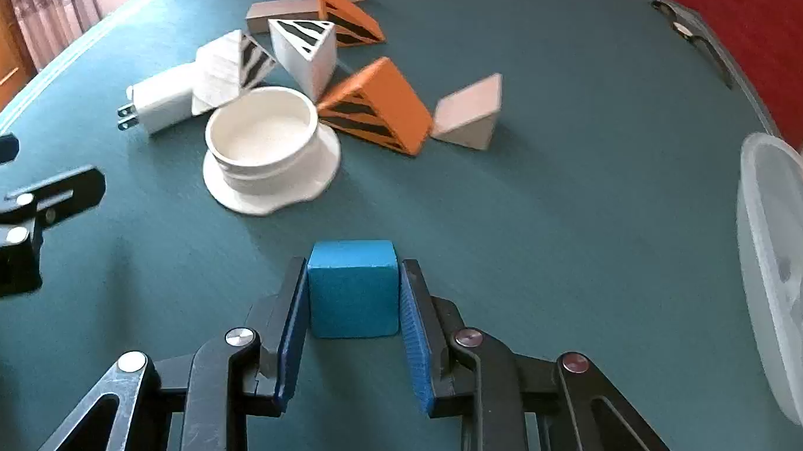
* **the white cup at (257, 135) width (real):** 4.7 centimetres
* **the blue block at (351, 275) distance from viewpoint:** 11.4 centimetres
